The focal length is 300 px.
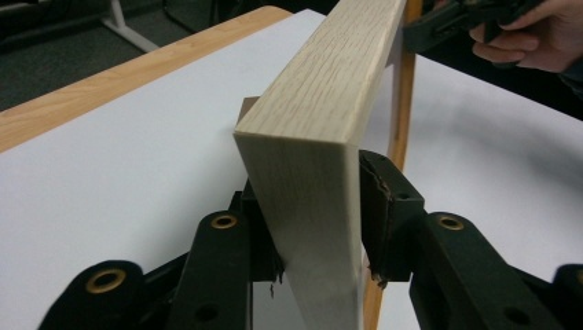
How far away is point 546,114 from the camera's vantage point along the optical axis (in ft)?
1.42

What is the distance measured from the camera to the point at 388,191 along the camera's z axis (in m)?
0.08

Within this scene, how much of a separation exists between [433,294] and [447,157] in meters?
0.31

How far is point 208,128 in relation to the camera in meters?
0.32

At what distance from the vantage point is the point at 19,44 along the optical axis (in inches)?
55.26

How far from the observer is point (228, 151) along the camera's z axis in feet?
0.98

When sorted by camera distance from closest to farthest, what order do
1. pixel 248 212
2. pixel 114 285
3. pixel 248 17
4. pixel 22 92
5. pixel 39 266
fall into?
pixel 114 285 < pixel 248 212 < pixel 39 266 < pixel 248 17 < pixel 22 92

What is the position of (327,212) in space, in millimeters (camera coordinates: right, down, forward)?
(8, 11, 67)

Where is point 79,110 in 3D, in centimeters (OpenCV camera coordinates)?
(-24.1, -6.2, 33.5)

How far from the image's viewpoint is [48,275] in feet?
0.66

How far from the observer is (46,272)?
203 millimetres

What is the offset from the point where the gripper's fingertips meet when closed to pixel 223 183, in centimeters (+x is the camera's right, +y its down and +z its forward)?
(-7.2, 0.9, 16.0)

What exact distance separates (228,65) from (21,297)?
31.8 centimetres

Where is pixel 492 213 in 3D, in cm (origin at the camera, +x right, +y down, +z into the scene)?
(20.1, 4.8, 29.6)

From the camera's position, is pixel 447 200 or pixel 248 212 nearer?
pixel 248 212

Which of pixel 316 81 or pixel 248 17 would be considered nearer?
pixel 316 81

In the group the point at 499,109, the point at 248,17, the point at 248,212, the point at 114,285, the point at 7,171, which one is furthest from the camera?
the point at 248,17

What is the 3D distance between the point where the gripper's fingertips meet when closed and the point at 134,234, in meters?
0.18

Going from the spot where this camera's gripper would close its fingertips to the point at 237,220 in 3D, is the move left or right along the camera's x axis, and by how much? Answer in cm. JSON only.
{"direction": "left", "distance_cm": 2.3}

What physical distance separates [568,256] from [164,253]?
1.168 feet

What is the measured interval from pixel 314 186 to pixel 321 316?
0.07 m

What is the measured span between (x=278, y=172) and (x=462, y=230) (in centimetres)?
4.5

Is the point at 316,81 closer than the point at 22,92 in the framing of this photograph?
Yes

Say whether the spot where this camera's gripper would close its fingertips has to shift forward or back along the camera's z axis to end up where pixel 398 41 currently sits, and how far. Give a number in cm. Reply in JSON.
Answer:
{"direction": "forward", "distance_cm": 9.8}

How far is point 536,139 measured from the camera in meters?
0.39

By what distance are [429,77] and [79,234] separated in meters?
0.48

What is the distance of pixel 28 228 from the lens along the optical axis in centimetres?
22.1
